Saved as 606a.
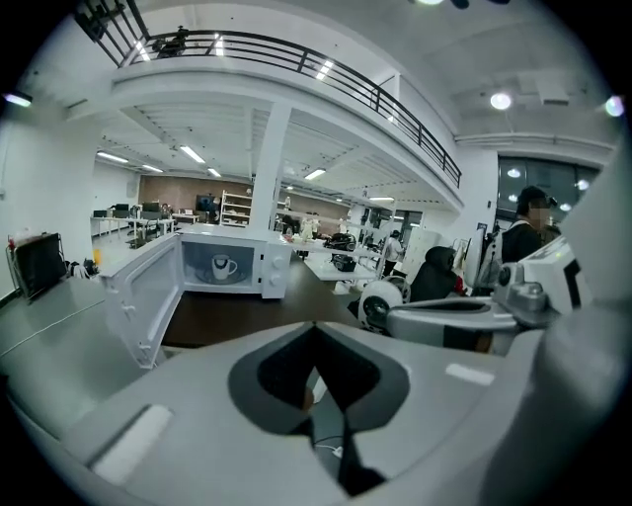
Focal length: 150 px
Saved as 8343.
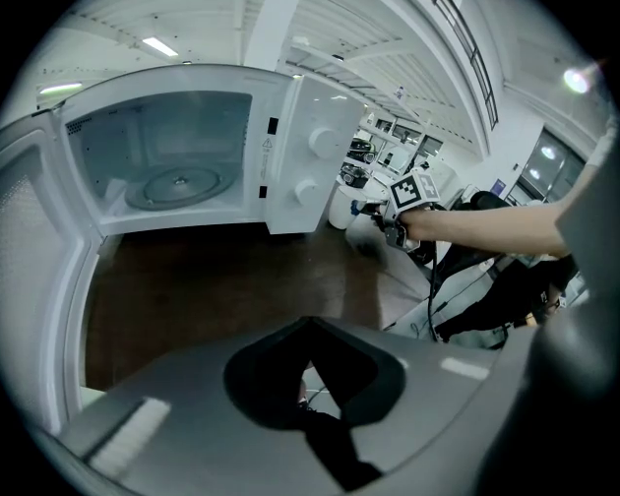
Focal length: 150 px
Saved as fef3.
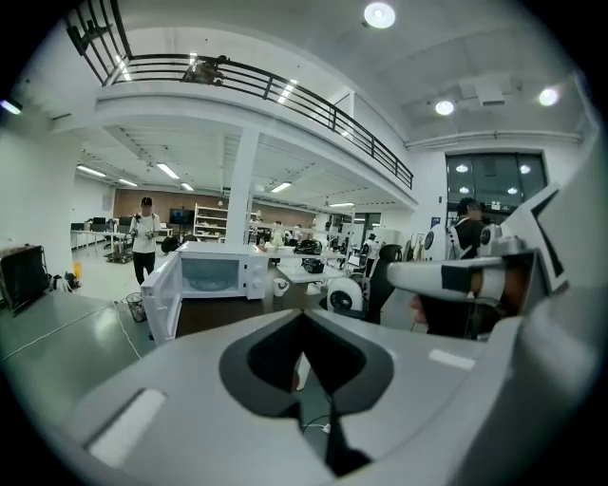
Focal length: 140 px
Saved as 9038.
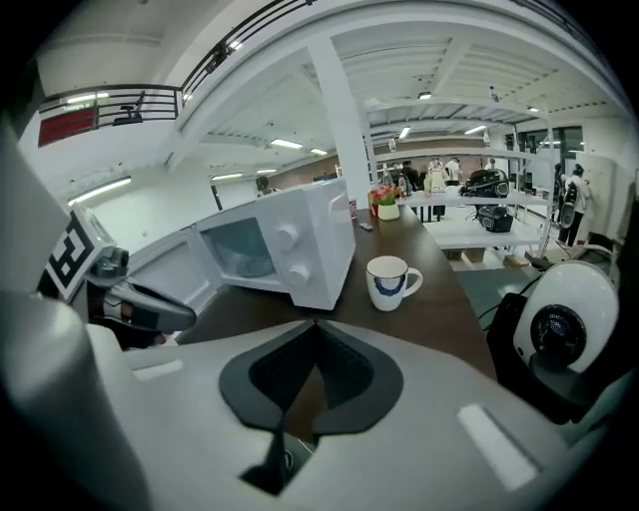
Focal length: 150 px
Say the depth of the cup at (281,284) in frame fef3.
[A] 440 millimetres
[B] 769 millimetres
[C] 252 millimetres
[B]
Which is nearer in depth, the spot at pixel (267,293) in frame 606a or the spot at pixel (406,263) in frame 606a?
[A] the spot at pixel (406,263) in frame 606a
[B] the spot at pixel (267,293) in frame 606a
[B]
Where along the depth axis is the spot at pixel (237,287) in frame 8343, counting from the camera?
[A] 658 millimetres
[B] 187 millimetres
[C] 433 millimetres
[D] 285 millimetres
[B]
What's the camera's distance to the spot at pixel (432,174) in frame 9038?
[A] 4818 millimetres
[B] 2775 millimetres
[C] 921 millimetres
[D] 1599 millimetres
[B]
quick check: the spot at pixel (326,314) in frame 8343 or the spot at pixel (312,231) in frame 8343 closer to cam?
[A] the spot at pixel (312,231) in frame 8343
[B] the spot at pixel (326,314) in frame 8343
[B]
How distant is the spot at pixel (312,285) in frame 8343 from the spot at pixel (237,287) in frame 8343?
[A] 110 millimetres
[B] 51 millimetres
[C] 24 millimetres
[A]
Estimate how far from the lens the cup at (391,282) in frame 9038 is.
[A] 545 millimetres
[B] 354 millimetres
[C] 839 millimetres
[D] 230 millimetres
[D]
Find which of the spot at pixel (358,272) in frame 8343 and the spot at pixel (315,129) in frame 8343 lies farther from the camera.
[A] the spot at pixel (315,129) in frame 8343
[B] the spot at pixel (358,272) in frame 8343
[B]
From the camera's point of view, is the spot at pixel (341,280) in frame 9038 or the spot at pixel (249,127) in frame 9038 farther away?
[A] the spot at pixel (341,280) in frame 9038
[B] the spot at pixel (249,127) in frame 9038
[B]
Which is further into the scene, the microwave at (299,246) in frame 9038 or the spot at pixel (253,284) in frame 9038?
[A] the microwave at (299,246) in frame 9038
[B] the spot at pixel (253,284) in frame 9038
[B]
